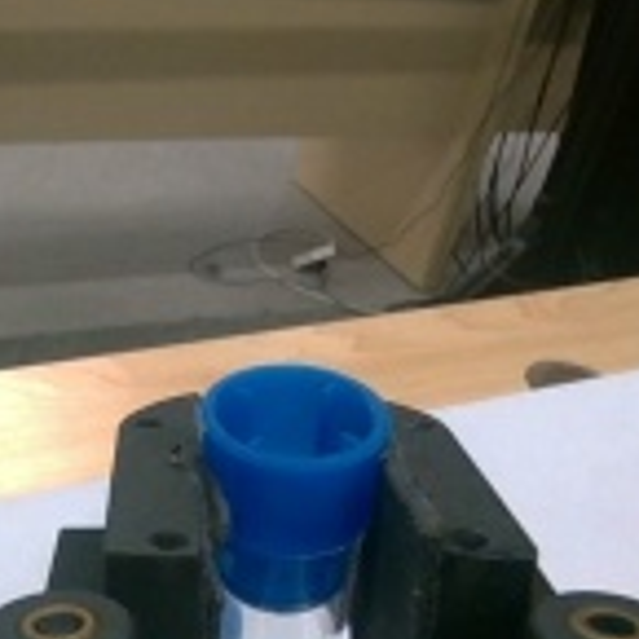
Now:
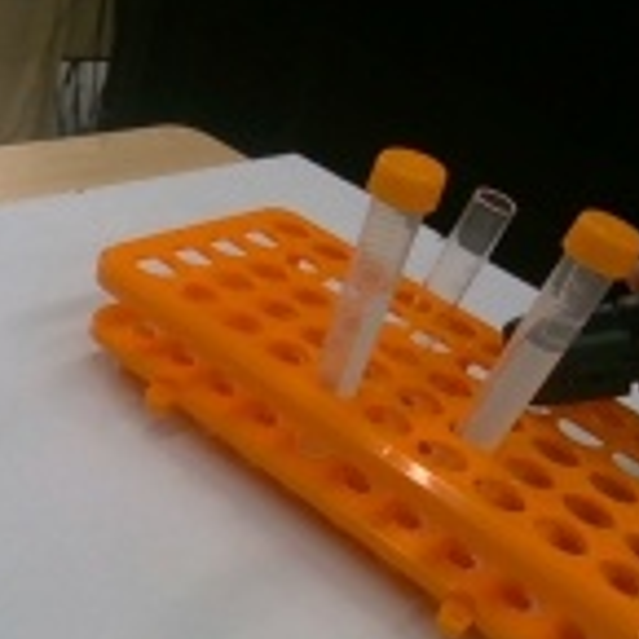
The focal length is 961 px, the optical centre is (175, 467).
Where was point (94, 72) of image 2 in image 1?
[525, 145]
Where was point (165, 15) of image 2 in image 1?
[634, 101]
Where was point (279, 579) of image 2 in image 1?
out of view
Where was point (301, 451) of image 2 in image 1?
out of view
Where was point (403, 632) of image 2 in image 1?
out of view
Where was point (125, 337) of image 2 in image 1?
out of view
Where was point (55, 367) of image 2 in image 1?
out of view
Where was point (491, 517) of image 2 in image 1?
out of view
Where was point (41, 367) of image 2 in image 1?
out of view
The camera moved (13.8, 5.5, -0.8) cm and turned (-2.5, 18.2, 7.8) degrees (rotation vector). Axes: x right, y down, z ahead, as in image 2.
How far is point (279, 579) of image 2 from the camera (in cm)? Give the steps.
In image 1: out of view, so can't triangulate
Depth by eye ≈ 32.4 cm
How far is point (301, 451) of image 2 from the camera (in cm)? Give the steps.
In image 1: out of view, so can't triangulate
Depth by eye ≈ 34.8 cm
